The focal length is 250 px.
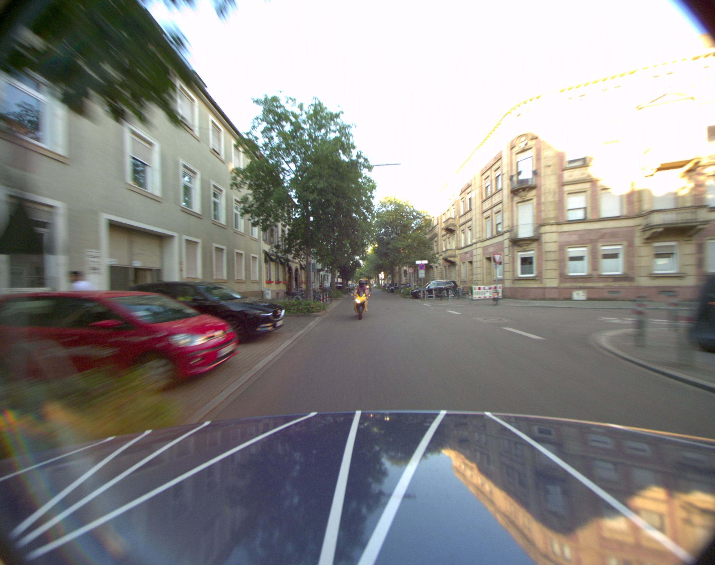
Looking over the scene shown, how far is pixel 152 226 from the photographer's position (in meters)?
10.4

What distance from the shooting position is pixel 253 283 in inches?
776

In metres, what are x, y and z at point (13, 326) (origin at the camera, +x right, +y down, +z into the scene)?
(-5.04, 0.61, 3.66)

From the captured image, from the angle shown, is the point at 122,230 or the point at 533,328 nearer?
the point at 533,328

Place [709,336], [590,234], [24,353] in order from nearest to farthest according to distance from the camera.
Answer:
[24,353]
[709,336]
[590,234]

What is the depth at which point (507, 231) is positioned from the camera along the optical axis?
1877cm

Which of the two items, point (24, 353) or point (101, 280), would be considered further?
point (101, 280)

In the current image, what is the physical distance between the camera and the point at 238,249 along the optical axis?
17.6 metres

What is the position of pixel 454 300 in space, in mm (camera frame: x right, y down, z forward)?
(7791, 1229, 20470)

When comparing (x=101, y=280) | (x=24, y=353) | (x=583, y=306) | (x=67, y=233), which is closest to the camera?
(x=24, y=353)

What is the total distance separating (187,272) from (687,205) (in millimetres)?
27406

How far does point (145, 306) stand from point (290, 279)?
2699 centimetres

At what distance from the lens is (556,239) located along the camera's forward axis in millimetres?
16528

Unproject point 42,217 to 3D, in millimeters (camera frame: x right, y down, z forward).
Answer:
(-8766, -1866, 6965)

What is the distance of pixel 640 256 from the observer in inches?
590

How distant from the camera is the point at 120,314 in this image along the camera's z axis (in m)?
3.92

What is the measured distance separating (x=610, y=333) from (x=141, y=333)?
11.6 m

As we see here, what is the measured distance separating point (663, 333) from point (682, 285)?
37.5ft

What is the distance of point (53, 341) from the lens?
350 centimetres

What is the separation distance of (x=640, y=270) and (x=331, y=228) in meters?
18.9

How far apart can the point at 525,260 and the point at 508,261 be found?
3.65 m

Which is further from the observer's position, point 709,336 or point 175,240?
point 175,240

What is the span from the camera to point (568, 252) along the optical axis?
54.1 feet
